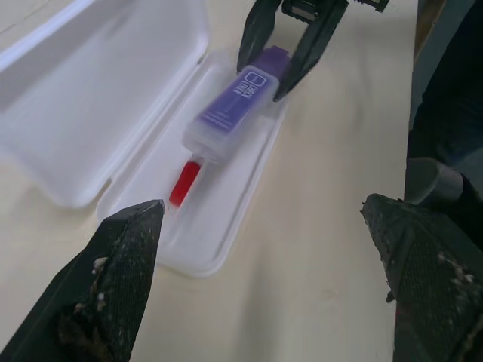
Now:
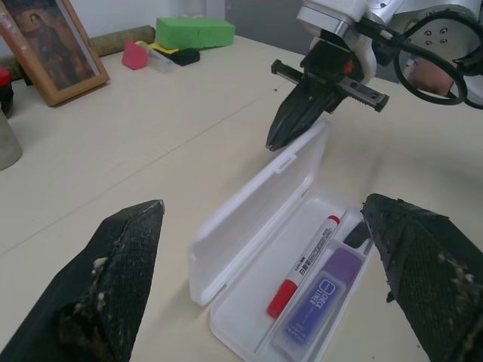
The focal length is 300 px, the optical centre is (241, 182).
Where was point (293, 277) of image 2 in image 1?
[196, 158]
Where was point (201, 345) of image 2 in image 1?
hidden
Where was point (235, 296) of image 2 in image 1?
[128, 190]
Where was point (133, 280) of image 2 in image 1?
on the gripper
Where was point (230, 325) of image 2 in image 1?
hidden
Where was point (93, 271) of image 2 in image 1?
on the gripper
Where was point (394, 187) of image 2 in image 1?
hidden
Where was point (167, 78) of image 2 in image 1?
out of view
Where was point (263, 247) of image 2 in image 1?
[157, 129]
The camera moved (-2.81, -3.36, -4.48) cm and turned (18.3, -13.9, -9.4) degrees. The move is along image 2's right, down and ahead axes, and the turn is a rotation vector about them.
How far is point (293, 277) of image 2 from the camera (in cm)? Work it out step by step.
Same point in image 1: (196, 158)
Lens distortion: small
With the camera's turn undone = (196, 158) rotated by (-18.3, 13.9, 9.4) degrees = (266, 254)
Shift in x = 266 - 293 = -27 px
Pixels from centre = 266 - 241 = 25 px
Depth = (focal length * move right - pixels from centre * move ahead) / shift = (300 * (-2.81) - 25 * (-4.48)) / (-27) = (-843 - (-112)) / (-27) = -731 / (-27) = 27.1 cm
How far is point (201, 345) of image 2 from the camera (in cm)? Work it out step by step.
Same point in image 1: hidden, so can't triangulate
Depth ~ 22.6 cm
